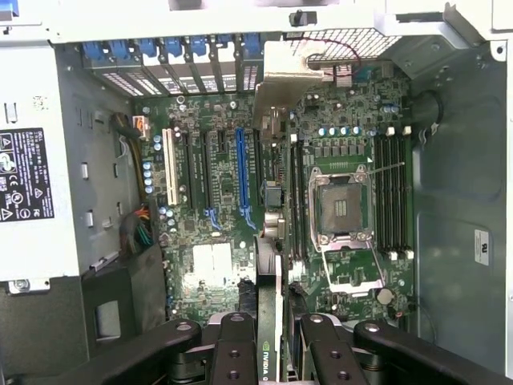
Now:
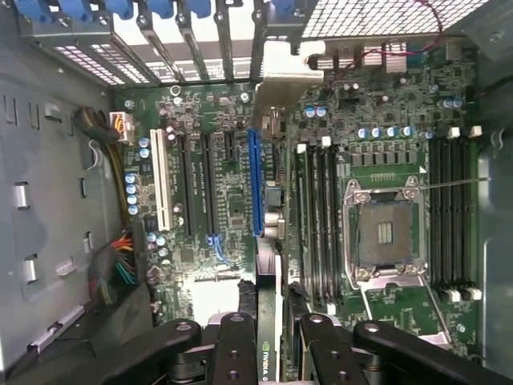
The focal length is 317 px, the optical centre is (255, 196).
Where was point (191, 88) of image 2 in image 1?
[192, 98]
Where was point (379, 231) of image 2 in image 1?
[336, 206]
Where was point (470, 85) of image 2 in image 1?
[405, 95]
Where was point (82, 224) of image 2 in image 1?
[115, 196]
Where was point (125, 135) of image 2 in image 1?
[144, 133]
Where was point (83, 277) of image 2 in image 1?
[117, 233]
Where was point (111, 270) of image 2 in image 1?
[135, 230]
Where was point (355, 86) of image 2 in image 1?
[316, 96]
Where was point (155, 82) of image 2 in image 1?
[165, 93]
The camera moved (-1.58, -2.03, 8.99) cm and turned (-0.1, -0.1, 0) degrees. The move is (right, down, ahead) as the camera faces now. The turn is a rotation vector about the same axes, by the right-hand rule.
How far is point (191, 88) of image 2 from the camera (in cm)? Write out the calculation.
Match in image 1: (192, 98)
Lens distortion: small
Without the rotation = (192, 98) rotated by (0.1, 0.1, 0) degrees = (193, 97)
Parallax in y = 97 - 88 = 9 px, too small to triangulate
Depth: about 27.5 cm
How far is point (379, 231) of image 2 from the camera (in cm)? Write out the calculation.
Match in image 1: (336, 206)
Lens distortion: small
Without the rotation = (336, 206) rotated by (0.1, 0.1, 0) degrees = (337, 205)
Parallax in x = 337 - 379 = -42 px
Pixels from centre = 337 - 255 = 82 px
Depth = (focal length * move right - pixels from centre * move ahead) / parallax = (317 * (-1.58) - 82 * 8.99) / (-42) = (-500.86 - 737.18) / (-42) = -1238.04 / (-42) = 29.5 cm
